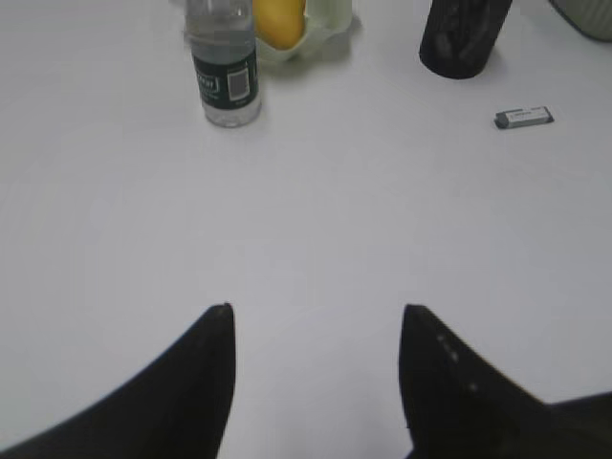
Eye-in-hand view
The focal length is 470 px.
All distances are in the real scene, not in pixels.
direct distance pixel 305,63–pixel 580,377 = 38.4 cm
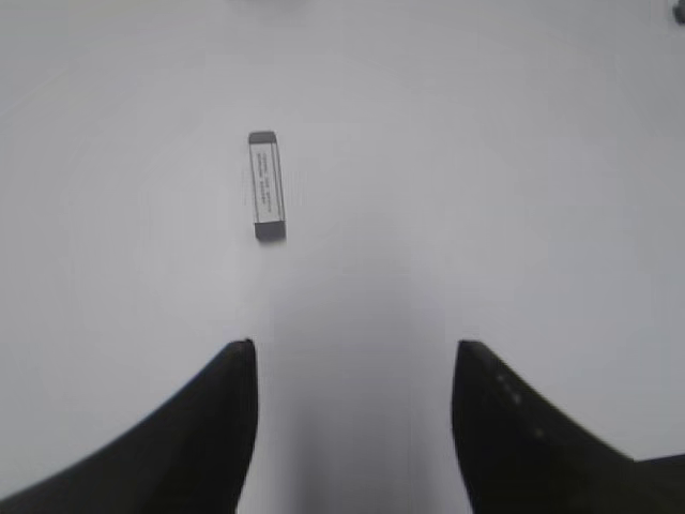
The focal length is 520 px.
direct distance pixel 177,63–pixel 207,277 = 11.7 cm
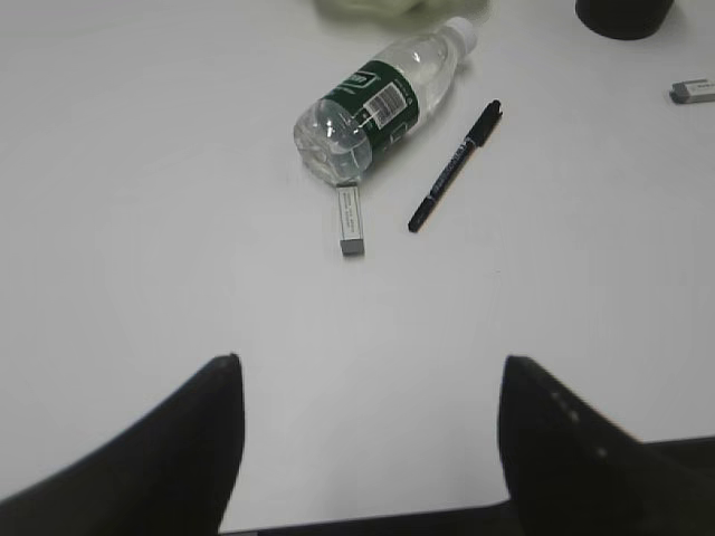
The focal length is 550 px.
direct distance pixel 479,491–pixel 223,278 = 20.2 cm
